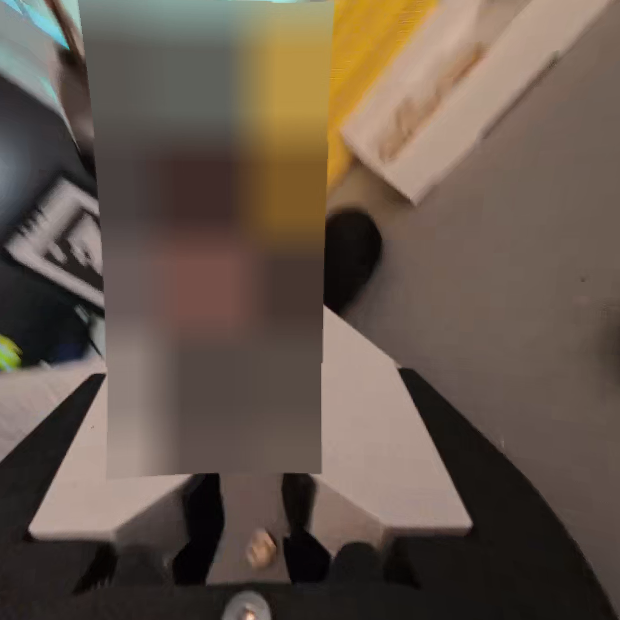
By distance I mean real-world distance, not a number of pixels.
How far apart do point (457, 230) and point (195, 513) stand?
0.749ft

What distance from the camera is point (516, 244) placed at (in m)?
0.215

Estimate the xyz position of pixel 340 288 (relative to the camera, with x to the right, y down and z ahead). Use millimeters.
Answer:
(18, -14, 305)

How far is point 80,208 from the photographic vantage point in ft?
2.730

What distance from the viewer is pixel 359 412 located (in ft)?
0.279

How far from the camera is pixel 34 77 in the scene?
233.9cm

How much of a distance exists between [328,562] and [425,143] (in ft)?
0.824

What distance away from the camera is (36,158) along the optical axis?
4.203 feet

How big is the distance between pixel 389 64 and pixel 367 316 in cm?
28.7

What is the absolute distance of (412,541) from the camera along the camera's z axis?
0.209 feet

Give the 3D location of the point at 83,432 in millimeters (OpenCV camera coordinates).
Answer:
(-42, 23, 74)

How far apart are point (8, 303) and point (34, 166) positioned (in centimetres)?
55.8

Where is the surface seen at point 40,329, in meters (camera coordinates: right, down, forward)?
(-1.092, 0.081, 1.585)

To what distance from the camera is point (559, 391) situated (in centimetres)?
16.0

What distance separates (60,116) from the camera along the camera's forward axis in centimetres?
123.8

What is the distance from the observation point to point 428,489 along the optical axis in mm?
72

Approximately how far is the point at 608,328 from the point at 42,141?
1551 millimetres
